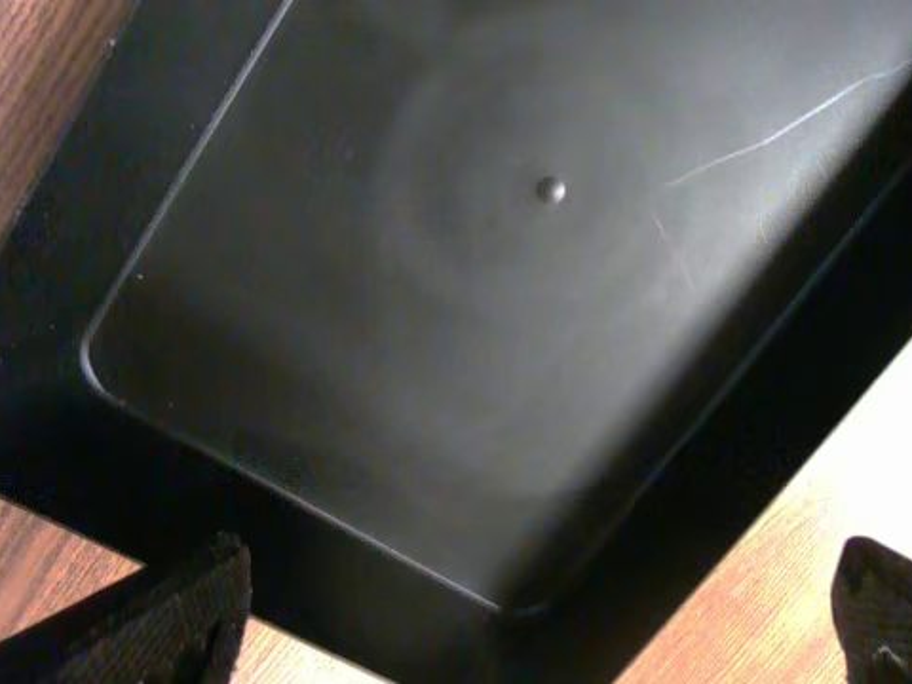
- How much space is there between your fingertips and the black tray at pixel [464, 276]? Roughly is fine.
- 10 cm.
